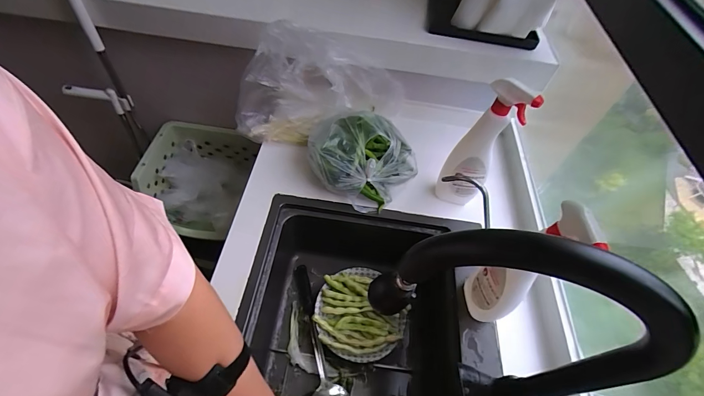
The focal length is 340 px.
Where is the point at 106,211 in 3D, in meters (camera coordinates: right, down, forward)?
(-0.180, 0.010, 0.246)

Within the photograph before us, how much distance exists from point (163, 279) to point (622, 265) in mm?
347

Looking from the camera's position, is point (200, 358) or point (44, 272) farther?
point (200, 358)

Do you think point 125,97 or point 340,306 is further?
point 125,97

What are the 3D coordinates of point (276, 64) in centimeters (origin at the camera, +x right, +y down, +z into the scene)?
(-15.3, -27.2, 68.3)

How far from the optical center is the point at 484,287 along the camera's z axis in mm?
572

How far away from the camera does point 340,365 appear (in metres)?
0.722

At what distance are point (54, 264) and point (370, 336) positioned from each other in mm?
634

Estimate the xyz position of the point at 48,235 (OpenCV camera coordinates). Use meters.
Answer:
(-0.179, 0.022, 0.197)

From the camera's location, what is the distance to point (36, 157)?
0.644 ft

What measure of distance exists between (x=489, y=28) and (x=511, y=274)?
0.540 meters

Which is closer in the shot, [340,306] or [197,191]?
[340,306]

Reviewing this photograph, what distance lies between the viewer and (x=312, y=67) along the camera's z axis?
71.9cm

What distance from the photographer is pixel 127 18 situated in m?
0.730

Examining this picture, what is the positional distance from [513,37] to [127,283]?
0.811 meters

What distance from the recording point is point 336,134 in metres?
0.696

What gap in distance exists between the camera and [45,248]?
195 mm

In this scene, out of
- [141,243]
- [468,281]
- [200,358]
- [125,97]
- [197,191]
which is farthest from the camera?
[197,191]

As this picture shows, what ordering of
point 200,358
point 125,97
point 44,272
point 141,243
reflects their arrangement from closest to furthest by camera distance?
point 44,272 < point 141,243 < point 200,358 < point 125,97

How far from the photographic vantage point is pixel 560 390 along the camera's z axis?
369 mm

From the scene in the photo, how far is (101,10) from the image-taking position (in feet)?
2.368

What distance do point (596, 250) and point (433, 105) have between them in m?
0.715

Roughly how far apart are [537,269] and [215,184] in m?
1.015
